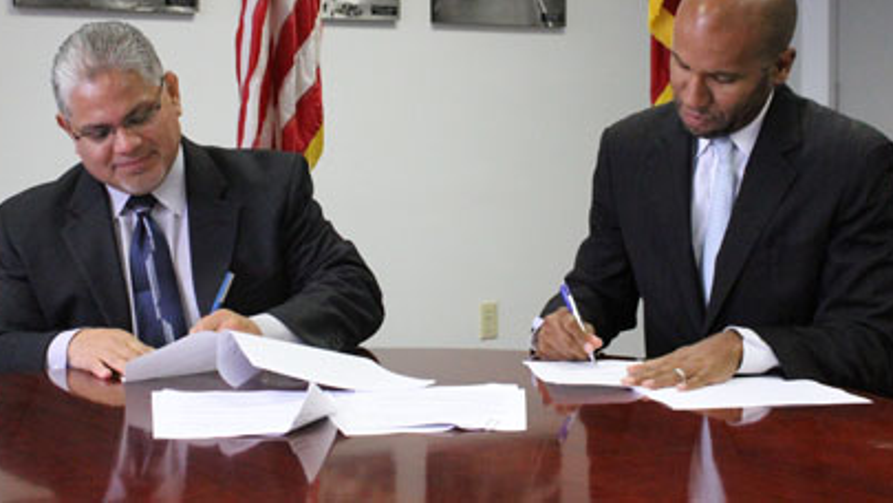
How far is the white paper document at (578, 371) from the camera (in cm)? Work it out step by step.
Edge pixels: (523, 363), (632, 363)
Actual size ≈ 16.9 cm
Size in pixels = 632 - 523 = 109 px
Focal length ≈ 1330 px
Distance from the camera = focal length × actual size / size in pixels = 1330 × 16.9 / 109 = 206.2 cm
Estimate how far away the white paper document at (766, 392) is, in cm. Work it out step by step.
Edge pixels: (633, 389), (870, 402)
Actual size ≈ 34.0 cm
Size in pixels = √((870 - 633)² + (402 - 389)²) = 237 px
Distance from the camera = focal length × actual size / size in pixels = 1330 × 34.0 / 237 = 190.8 cm
